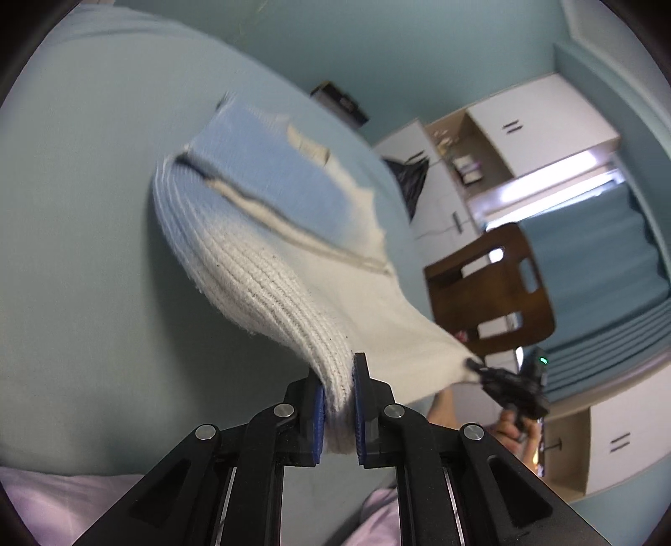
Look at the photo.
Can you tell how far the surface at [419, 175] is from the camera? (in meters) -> About 1.634 m from the camera.
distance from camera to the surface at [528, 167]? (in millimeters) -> Maybe 1391 mm.
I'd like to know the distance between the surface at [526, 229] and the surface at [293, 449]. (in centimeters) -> Around 221.7 cm, point to point.
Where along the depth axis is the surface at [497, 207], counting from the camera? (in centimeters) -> About 176.0 cm.
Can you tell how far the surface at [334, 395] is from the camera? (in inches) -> The depth is 3.7 in.
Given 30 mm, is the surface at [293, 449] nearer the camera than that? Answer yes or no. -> No
